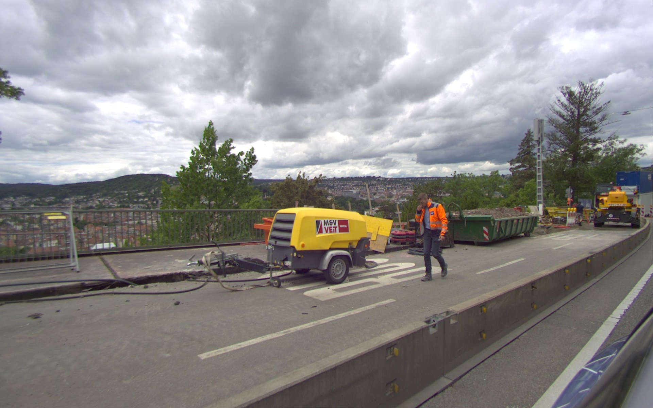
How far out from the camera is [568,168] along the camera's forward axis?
138 ft

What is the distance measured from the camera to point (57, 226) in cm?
727

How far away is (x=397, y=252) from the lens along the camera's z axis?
10188 mm

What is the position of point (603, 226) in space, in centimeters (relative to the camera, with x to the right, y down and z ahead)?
(1801, 162, 2162)

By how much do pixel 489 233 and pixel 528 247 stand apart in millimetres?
1283

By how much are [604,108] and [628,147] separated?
924cm

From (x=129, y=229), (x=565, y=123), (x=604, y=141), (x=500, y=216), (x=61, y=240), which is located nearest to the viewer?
(x=61, y=240)

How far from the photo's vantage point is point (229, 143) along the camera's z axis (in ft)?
59.7

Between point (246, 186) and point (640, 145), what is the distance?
55.4m

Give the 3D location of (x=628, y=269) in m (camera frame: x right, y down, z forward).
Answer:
(6.88, 1.49, 7.59)

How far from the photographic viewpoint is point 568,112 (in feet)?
145

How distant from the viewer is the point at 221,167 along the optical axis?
654 inches

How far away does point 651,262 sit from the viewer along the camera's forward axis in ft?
27.5

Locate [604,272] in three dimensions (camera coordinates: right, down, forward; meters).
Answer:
(5.95, 1.48, 7.12)

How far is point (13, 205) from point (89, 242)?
161 centimetres

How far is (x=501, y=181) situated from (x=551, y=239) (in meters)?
61.6

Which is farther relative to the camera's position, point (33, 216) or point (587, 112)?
point (587, 112)

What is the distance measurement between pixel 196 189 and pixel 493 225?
553 inches

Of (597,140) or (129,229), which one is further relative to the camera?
(597,140)

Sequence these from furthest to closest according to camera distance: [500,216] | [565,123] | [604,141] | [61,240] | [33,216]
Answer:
1. [565,123]
2. [604,141]
3. [500,216]
4. [33,216]
5. [61,240]

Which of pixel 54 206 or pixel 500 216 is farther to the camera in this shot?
pixel 500 216

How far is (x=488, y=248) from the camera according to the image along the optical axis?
1112 cm

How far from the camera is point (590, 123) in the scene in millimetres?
43366
